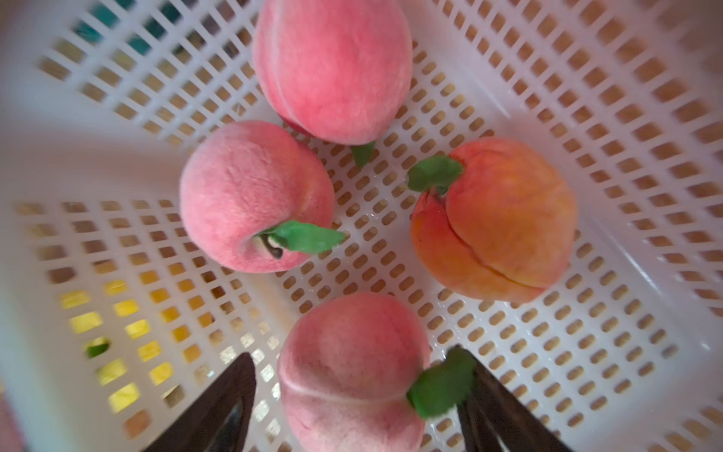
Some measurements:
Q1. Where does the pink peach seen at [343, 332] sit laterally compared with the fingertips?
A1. Left 0.5 cm

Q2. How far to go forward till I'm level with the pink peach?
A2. About 0.6 cm

